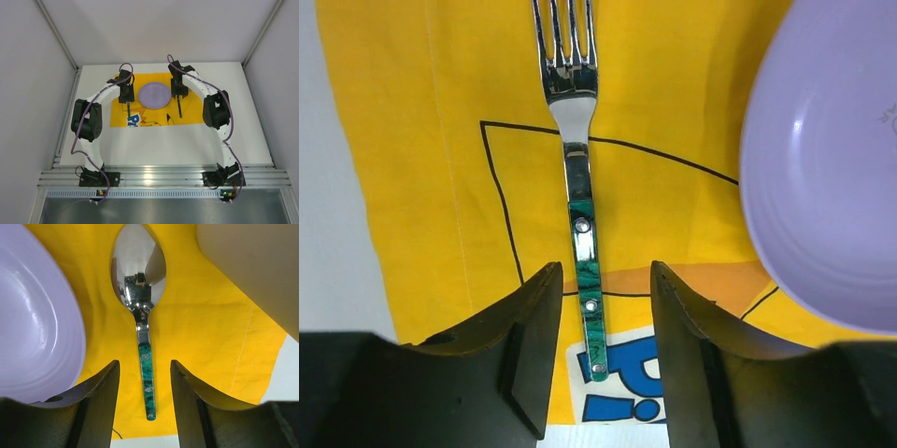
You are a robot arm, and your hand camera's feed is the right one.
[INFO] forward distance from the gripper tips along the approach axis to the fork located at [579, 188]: 1.5 inches
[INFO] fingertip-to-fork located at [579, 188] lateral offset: Left 0.5 inches
